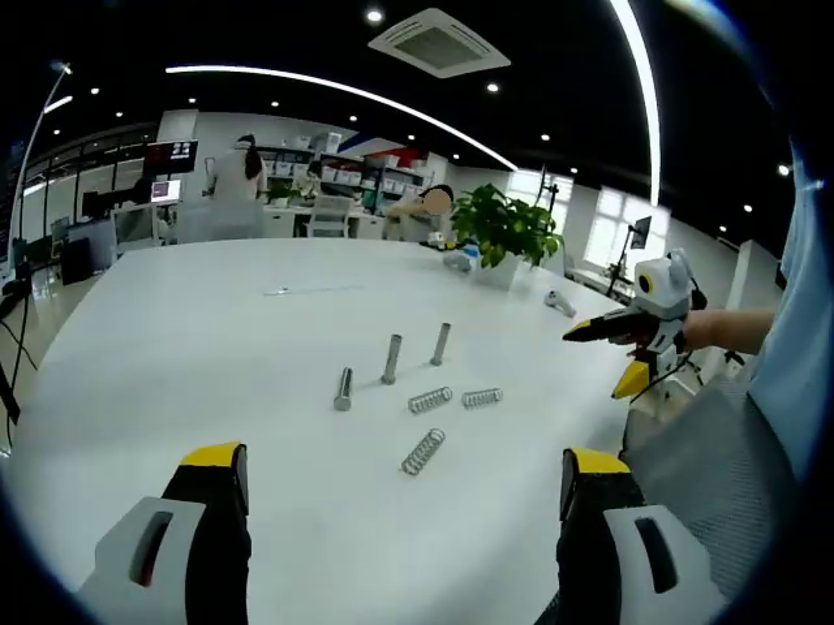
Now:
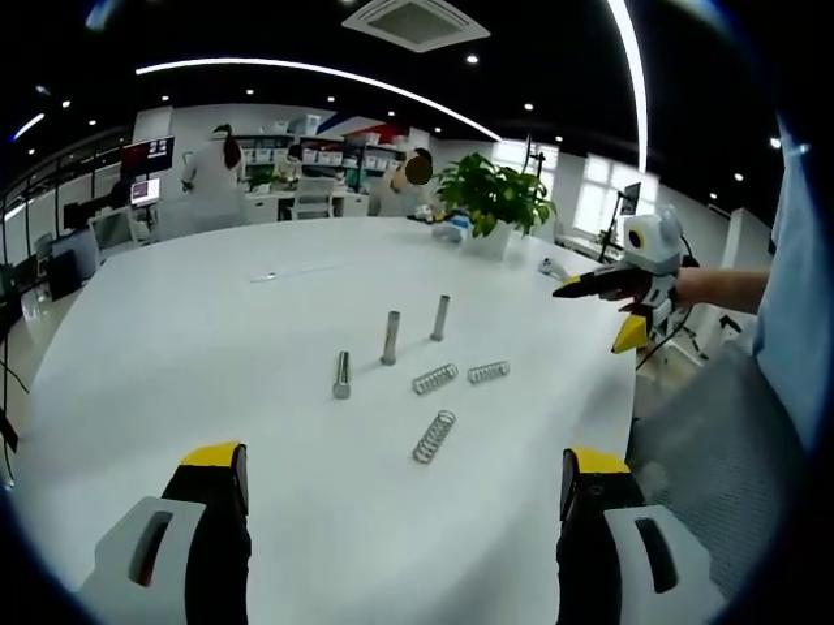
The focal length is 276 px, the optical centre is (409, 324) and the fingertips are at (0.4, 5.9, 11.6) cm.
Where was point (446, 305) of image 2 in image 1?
[447, 332]
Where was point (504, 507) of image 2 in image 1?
[496, 526]
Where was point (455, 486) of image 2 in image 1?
[441, 499]
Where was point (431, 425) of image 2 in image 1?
[422, 441]
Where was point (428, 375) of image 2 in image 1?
[424, 396]
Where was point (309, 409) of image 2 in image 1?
[309, 417]
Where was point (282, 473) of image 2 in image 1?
[280, 472]
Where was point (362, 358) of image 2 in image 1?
[363, 375]
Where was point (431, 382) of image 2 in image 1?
[427, 402]
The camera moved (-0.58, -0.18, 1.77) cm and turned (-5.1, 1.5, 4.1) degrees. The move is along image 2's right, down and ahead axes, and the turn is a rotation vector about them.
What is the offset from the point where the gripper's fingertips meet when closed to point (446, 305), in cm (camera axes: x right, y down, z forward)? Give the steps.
Same point in image 1: (447, 332)
Lens distortion: small
Corrected for the turn = (447, 332) rotated by (5.1, -1.5, -4.1) degrees = (439, 305)
Shift in x = 439 - 446 = -7 px, too small to triangulate
Depth: about 32.4 cm
Right of the camera = (x - centre x) * depth / focal length = (446 - 409) * 32.4 / 276 = 4.3 cm
Down from the camera = (y - centre y) * depth / focal length = (305 - 324) * 32.4 / 276 = -2.2 cm
From the fingertips = (right, down, depth) - fingertips = (4.3, -2.2, 32.4) - (0.4, 5.9, 11.6) = (3.9, -8.1, 20.8) cm
Between the fingers? no
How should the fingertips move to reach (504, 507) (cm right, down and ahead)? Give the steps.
Same point in image 1: (496, 526)
Lens distortion: too large to triangulate
Depth: about 15.7 cm
Right of the camera: about 6.8 cm
Down from the camera: about 13.1 cm
From the fingertips = (right, down, depth) - fingertips = (6.8, 13.1, 15.7) - (0.4, 5.9, 11.6) = (6.4, 7.2, 4.1) cm
Between the fingers? no
